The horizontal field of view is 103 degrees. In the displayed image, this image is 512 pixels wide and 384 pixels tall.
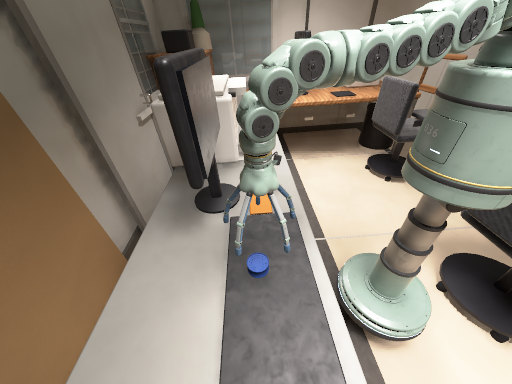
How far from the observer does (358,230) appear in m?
1.76

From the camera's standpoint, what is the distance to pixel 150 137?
2.01m

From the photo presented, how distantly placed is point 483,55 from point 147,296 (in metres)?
1.10

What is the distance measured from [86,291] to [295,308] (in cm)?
117.0

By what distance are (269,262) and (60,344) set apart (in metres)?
1.08

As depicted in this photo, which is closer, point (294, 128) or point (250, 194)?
point (250, 194)

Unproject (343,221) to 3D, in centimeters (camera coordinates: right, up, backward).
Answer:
(79.7, -26.9, -184.8)

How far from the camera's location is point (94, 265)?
115.8 cm

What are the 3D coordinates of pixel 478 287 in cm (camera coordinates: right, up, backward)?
(134.0, -57.5, -122.1)

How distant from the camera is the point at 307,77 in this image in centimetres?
32.4

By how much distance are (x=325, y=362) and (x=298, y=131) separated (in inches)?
136.27

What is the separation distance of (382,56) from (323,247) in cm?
149.9

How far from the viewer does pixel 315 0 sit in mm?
2532

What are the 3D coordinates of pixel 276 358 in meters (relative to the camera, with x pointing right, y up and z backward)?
(0.048, -0.393, -0.479)

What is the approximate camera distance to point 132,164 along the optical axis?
1669mm

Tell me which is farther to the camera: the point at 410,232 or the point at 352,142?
the point at 352,142

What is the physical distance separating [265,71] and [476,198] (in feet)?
2.21

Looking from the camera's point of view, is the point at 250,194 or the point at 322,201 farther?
the point at 322,201

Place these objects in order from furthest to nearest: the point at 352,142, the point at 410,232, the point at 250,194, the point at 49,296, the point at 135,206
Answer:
1. the point at 352,142
2. the point at 135,206
3. the point at 49,296
4. the point at 410,232
5. the point at 250,194

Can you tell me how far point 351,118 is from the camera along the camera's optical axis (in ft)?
11.40

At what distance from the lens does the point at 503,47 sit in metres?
0.44

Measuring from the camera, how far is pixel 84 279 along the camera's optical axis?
1085 mm

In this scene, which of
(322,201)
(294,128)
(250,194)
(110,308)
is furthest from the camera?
(294,128)
